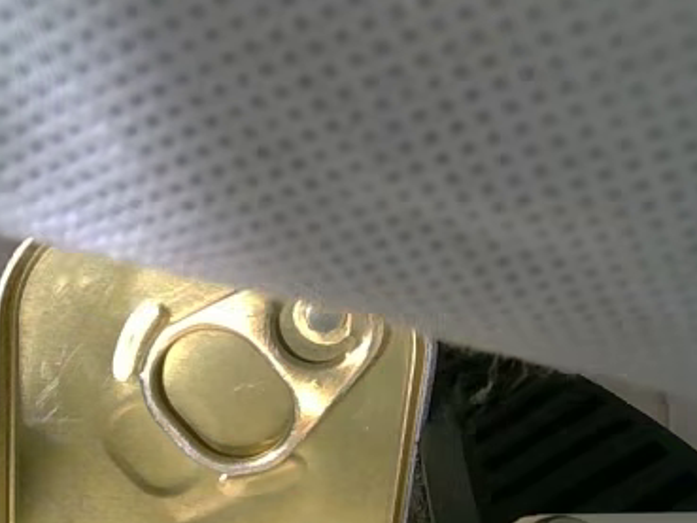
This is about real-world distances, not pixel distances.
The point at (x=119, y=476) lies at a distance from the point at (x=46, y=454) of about 1.0 cm.
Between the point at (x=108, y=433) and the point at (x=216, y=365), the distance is 1.7 cm.
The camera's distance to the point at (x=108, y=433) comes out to 9.2 cm.
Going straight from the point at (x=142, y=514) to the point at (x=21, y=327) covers 2.9 cm.
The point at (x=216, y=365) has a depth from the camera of 9.3 cm.
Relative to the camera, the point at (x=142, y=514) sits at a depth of 9.4 cm.
